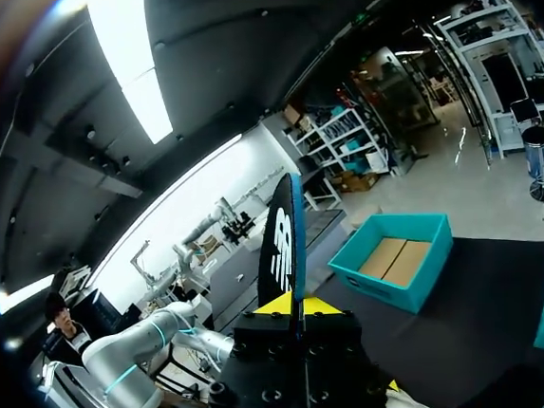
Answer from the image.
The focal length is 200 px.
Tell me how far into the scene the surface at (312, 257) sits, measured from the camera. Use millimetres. 1319 mm
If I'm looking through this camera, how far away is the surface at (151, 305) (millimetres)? 3856 mm
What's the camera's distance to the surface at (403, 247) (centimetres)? 65.3 cm
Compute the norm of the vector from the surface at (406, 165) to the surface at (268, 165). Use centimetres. 322.0 cm
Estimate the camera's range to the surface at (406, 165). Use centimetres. 279.6 cm
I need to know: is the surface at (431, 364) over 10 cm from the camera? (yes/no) Yes
